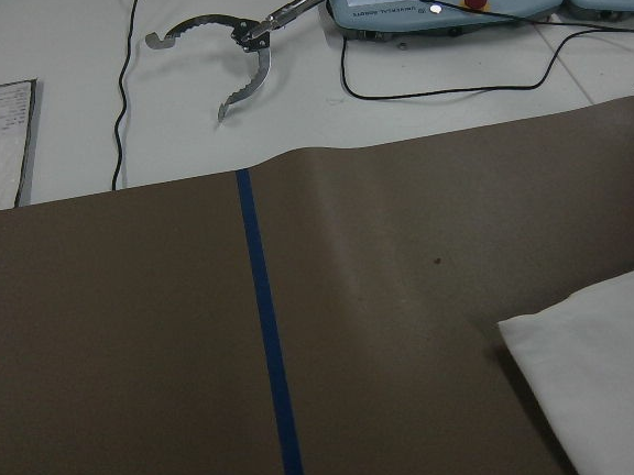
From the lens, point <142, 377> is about 0.314 meters away.
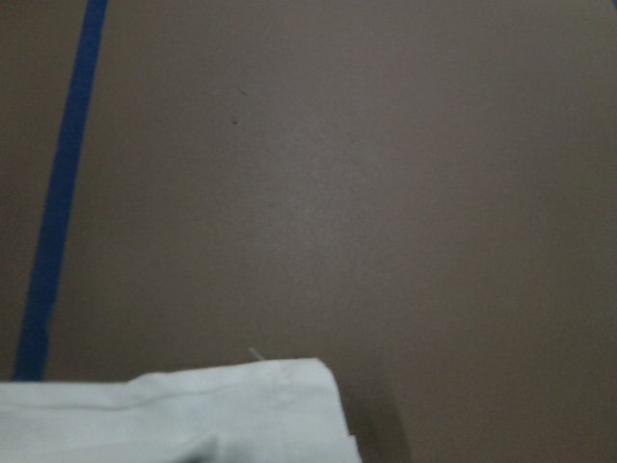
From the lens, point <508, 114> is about 0.282 meters away.
